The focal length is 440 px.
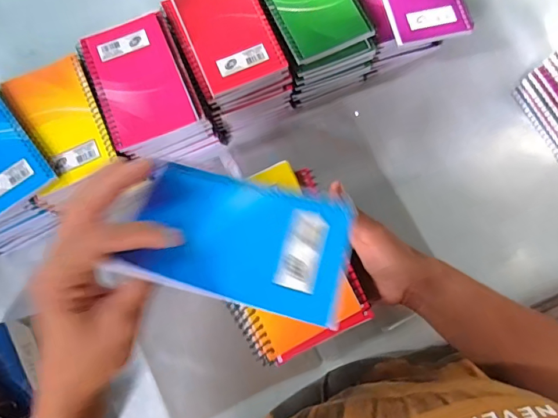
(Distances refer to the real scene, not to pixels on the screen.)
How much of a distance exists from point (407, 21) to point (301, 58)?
126 mm

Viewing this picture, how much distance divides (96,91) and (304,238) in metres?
0.284

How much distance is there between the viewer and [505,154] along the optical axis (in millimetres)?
491

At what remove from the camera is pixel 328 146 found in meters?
0.514

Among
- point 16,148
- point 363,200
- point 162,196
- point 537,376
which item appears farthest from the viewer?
point 363,200

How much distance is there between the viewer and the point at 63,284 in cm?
24.1

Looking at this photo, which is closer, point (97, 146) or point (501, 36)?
point (97, 146)

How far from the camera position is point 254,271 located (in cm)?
25.3

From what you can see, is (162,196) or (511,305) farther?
(511,305)

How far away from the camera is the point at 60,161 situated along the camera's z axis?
0.415 metres

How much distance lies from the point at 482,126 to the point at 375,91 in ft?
0.419

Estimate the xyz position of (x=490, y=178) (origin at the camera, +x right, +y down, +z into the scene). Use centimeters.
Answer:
(23.6, -3.4, 48.8)

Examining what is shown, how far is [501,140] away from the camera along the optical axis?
0.493m

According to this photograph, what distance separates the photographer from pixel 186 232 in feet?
0.861

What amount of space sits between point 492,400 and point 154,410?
335 millimetres

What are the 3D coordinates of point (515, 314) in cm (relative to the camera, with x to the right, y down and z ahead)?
(17.8, 7.9, 32.8)

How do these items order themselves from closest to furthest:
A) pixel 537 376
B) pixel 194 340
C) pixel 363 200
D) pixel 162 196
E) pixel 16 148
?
pixel 162 196 < pixel 537 376 < pixel 16 148 < pixel 194 340 < pixel 363 200

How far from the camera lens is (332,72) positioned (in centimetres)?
47.3

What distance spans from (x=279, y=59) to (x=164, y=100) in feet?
0.394

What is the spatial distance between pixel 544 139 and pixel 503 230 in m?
0.117

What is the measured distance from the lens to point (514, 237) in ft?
1.574

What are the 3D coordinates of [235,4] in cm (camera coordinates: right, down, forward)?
(-4.5, -21.0, 44.9)
